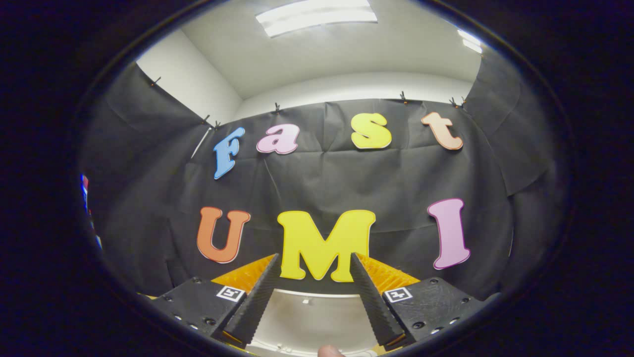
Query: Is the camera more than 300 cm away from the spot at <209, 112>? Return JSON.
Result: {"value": false}
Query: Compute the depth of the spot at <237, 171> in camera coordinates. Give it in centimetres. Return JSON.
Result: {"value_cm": 70.8}
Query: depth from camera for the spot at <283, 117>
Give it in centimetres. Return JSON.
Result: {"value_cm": 85.6}
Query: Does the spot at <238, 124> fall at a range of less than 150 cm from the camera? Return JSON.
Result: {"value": true}
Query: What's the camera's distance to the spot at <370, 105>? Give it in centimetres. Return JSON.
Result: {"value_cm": 73.6}
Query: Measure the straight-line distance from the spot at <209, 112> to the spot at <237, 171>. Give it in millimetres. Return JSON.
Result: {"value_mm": 1344}
